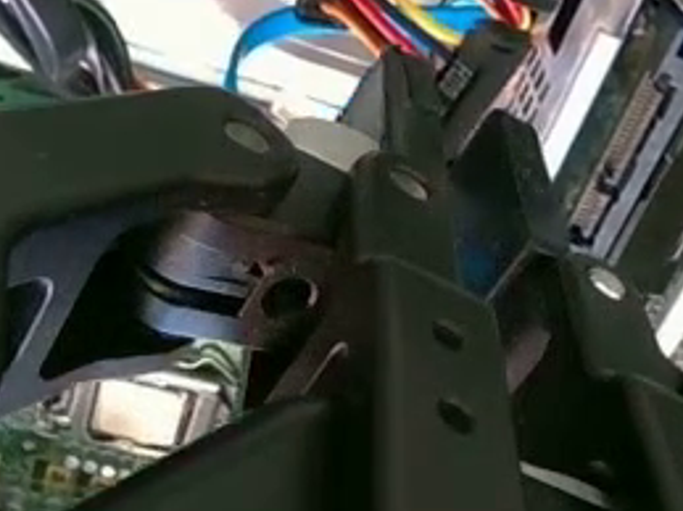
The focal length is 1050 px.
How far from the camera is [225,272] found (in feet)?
0.389

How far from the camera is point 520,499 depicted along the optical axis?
0.265 feet

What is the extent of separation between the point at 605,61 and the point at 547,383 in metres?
0.094

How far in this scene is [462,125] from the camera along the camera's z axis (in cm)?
16.1

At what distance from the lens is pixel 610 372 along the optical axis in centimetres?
11.0

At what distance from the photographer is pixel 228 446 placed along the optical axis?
8.3 centimetres

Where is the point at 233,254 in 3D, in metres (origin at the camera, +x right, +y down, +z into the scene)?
(-0.012, 0.000, 0.117)

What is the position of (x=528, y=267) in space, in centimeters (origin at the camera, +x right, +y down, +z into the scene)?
(2.5, 0.1, 13.8)

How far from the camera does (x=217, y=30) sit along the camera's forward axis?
34.6cm

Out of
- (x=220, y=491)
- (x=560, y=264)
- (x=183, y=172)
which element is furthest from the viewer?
(x=560, y=264)

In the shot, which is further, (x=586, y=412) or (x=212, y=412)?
(x=212, y=412)

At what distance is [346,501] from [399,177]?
0.055 metres

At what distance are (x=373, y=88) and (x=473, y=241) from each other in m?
0.030

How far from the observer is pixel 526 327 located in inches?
5.02

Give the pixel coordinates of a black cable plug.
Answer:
[475, 64]

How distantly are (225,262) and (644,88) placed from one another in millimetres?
107

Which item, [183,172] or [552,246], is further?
[552,246]

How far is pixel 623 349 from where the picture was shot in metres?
0.117
